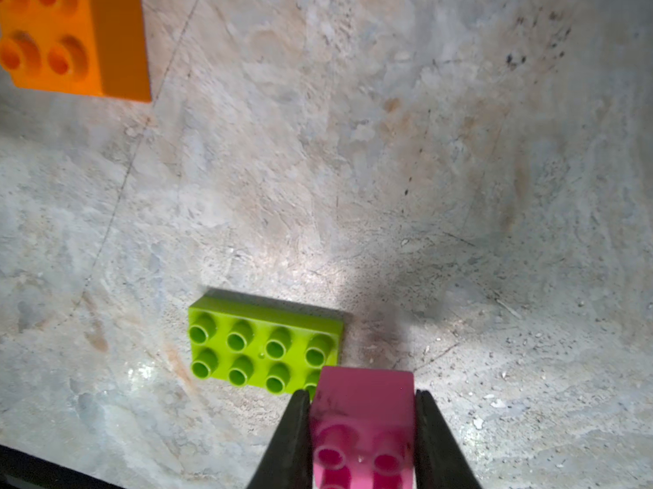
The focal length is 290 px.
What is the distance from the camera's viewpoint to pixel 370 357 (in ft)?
0.406

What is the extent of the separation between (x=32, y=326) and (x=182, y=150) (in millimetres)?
116

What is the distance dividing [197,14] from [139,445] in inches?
7.37

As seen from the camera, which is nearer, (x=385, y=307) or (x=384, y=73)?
(x=384, y=73)

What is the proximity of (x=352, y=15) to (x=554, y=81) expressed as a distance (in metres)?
0.065

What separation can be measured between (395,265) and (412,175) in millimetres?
32

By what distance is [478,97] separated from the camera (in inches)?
3.46

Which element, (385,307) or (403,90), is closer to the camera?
(403,90)

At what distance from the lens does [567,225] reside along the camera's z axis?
9.2cm

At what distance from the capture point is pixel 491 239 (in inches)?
3.89

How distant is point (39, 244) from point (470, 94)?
0.180 m

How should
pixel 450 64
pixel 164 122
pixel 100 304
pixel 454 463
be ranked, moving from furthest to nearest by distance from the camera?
pixel 100 304 > pixel 164 122 > pixel 450 64 > pixel 454 463

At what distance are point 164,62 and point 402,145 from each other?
86 mm

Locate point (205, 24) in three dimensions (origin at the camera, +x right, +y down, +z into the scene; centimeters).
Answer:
(-3.8, -6.7, 10.1)

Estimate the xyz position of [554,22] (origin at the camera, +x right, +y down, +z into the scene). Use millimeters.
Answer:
(67, -61, 78)

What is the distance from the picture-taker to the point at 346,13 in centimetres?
9.0

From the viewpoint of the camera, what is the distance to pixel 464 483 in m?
0.058

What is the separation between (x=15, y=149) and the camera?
0.429ft

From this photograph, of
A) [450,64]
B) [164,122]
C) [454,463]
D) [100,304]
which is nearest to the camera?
[454,463]

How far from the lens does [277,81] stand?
0.101 metres

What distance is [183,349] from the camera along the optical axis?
143 millimetres

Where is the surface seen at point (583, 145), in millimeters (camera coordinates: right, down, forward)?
(83, -30, 84)

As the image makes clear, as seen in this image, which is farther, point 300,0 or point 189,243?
point 189,243
